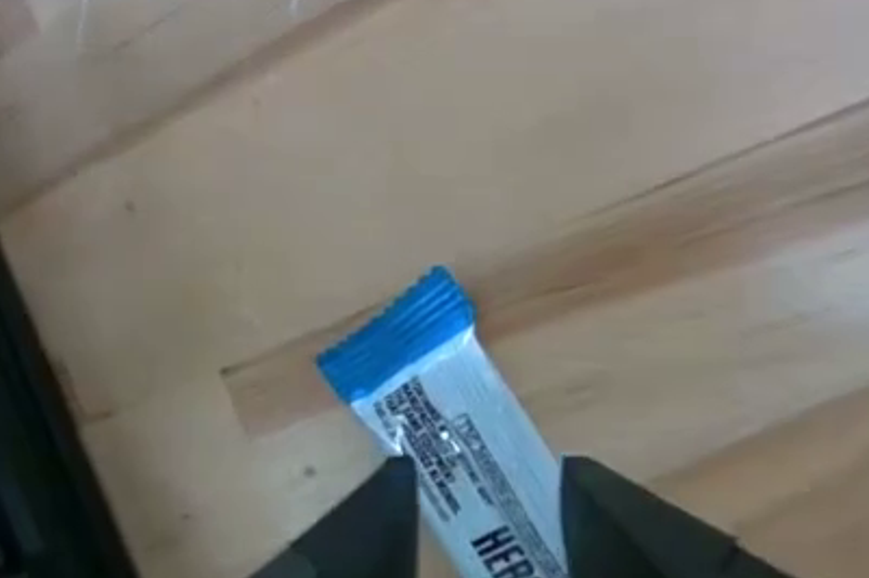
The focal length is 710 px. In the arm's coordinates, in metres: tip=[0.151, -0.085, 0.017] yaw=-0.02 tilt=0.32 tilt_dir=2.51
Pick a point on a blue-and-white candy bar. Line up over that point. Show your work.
Blue-and-white candy bar: at (454, 436)
Going straight down, the gripper lands at: (517, 438)
Offset right in the picture ≈ -0.012 m
Offset up in the picture ≈ 0.001 m
Picture right, in the arm's axes = (cos(yaw), sin(yaw)) = (cos(-0.02), sin(-0.02)) = (1.000, -0.020)
Picture up, in the arm's axes = (-sin(yaw), cos(yaw)) = (0.020, 1.000)
Move = offset right × picture right + offset up × picture up = -0.012 × (1.000, -0.020) + 0.001 × (0.020, 1.000) = (-0.012, 0.001) m
Goal = tip + move = (0.151, -0.085) + (-0.012, 0.001) = (0.139, -0.084) m
Distance to move = √((-0.012)² + 0.001²) = 0.012 m
Lined up before the move (within 0.02 m)? 0.012 < 0.02, so yes
